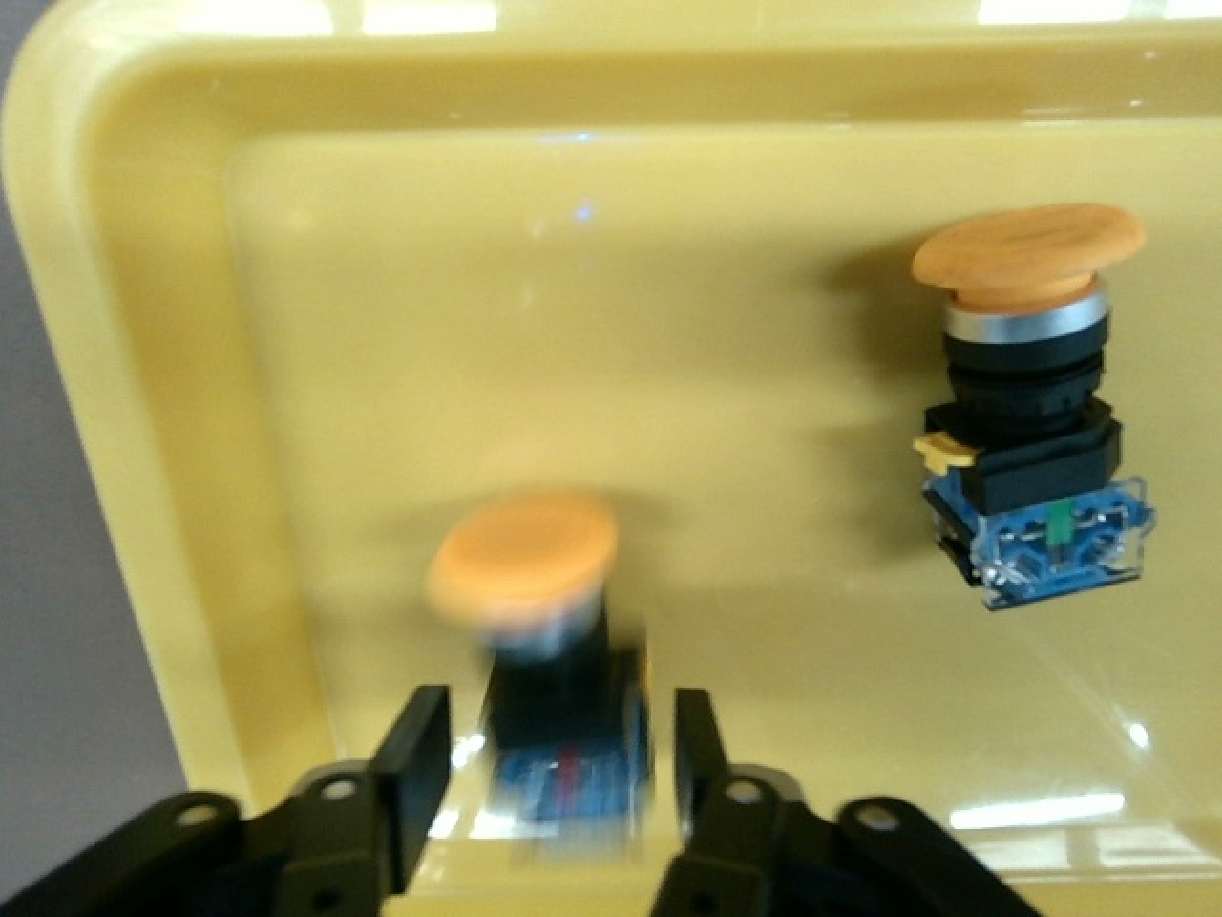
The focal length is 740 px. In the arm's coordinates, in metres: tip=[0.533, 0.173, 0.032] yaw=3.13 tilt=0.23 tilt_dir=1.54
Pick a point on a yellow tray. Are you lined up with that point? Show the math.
Yellow tray: at (384, 266)
Where the gripper would land: (567, 730)
Gap right in the picture ≈ -0.038 m
Gap up in the picture ≈ 0.098 m
Picture right, in the arm's axes = (cos(yaw), sin(yaw)) = (cos(3.13), sin(3.13)) = (-1.000, 0.012)
Picture up, in the arm's axes = (-sin(yaw), cos(yaw)) = (-0.012, -1.000)
Move = gap right · picture right + gap up · picture up = -0.038 · (-1.000, 0.012) + 0.098 · (-0.012, -1.000) = (0.037, -0.098) m
Target = tip + move = (0.533, 0.173) + (0.037, -0.098) = (0.570, 0.075) m
Length of the move = √(0.037² + (-0.098)²) = 0.105 m
Lined up (within 0.02 m)? 0.105 ≥ 0.02, so no
